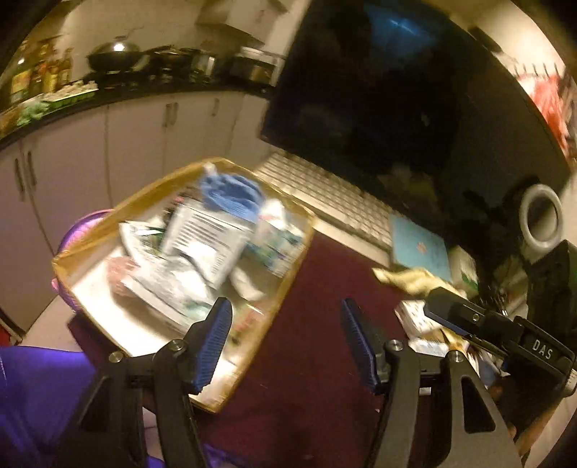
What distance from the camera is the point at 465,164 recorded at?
0.332m

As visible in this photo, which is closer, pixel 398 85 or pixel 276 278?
pixel 276 278

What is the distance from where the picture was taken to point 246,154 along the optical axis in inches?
66.92

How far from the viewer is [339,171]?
445mm

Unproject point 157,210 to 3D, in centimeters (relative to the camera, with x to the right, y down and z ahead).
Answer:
(-16.4, -4.2, 25.1)

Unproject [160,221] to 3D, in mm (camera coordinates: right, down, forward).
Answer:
(-159, -28, 252)

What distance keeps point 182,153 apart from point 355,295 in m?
1.306

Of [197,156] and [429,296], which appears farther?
[197,156]

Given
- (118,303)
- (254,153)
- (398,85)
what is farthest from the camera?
(254,153)

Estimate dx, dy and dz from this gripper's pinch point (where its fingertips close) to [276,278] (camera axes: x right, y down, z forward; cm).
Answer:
(-0.8, 0.0, 8.4)

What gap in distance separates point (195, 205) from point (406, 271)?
359 millimetres

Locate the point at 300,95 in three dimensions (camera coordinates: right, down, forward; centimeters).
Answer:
(3.1, -29.1, 36.7)

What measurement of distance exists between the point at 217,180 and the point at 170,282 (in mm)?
129

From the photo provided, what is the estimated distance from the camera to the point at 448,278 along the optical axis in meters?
0.374

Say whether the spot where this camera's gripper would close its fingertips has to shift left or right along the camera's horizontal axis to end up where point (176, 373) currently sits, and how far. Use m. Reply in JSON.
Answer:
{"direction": "left", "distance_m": 0.036}

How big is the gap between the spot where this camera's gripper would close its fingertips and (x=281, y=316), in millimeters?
110

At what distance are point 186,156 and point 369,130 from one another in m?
1.221

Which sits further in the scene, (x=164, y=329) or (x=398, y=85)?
(x=398, y=85)

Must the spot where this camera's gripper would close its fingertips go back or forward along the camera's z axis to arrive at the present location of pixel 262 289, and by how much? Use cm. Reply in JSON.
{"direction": "forward", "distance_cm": 7.7}

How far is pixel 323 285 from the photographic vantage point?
28.7 centimetres

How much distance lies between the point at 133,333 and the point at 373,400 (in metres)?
0.248

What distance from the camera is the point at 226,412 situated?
139mm

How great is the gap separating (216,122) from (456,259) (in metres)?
1.535

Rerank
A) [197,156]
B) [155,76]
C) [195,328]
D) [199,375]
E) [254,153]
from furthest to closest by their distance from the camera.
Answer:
[254,153] > [197,156] > [155,76] > [195,328] > [199,375]

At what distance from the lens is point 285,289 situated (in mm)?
211

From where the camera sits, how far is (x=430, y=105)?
29.4 cm

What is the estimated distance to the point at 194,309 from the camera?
0.526 feet
